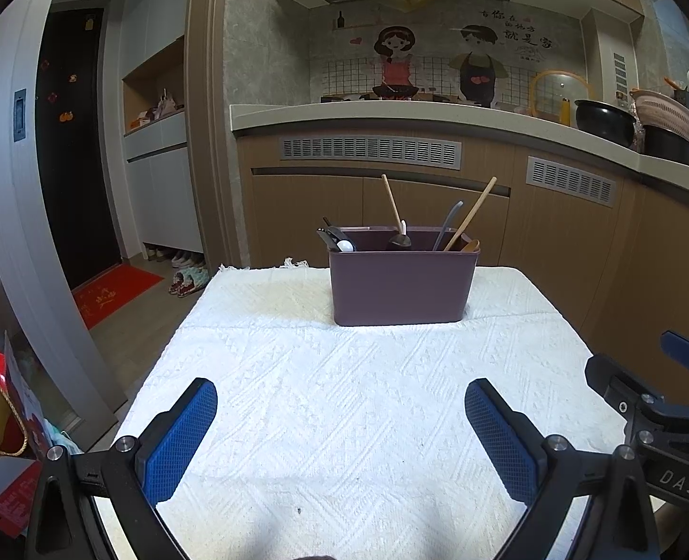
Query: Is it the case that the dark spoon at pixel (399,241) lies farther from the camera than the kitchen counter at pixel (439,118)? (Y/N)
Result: N
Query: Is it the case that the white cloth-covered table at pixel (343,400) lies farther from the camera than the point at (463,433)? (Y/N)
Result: Y
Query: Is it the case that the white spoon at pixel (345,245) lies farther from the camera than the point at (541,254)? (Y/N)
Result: N
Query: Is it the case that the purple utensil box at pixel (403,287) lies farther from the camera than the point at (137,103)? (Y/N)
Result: N
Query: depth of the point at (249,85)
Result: around 0.946 m
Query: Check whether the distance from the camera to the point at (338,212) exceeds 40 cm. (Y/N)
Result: Y
